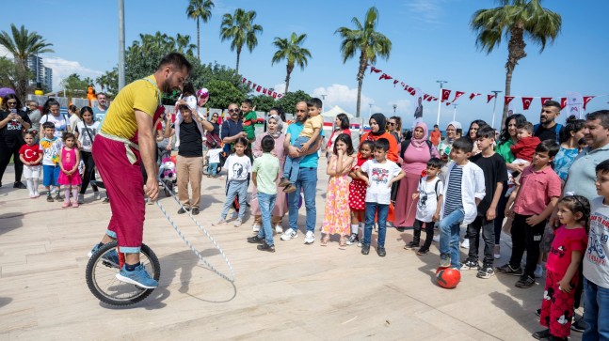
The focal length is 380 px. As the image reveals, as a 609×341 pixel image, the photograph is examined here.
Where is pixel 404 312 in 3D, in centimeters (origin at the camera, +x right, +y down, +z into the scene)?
(95, 136, 366)

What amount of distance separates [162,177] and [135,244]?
5.28m

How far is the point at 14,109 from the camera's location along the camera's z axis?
7.39 m

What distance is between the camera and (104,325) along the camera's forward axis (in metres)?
3.14

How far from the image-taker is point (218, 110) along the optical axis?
20.9 metres

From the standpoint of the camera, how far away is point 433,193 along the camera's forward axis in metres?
5.61

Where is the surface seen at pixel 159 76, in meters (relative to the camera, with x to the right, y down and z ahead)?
(-1.27, -0.82, 3.36)

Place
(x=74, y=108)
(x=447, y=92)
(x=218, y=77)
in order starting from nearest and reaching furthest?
1. (x=74, y=108)
2. (x=447, y=92)
3. (x=218, y=77)

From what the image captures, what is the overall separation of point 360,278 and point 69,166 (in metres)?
5.53

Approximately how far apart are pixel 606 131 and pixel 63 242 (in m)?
6.30

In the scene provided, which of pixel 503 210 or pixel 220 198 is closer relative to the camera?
pixel 503 210

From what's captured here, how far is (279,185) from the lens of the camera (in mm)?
5363

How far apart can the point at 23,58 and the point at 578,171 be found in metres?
55.3

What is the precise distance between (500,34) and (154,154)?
71.2 ft

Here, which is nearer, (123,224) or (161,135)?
(123,224)

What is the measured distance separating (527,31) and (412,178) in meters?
18.0

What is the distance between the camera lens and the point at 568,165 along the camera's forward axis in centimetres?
459

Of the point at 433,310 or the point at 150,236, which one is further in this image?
the point at 150,236

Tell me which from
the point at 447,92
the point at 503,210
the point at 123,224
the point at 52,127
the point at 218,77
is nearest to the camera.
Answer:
the point at 123,224

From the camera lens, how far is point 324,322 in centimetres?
338

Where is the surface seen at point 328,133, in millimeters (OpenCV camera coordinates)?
(1354, -2031, 21234)

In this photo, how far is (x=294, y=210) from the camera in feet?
19.2

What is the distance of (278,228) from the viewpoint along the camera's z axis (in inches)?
241
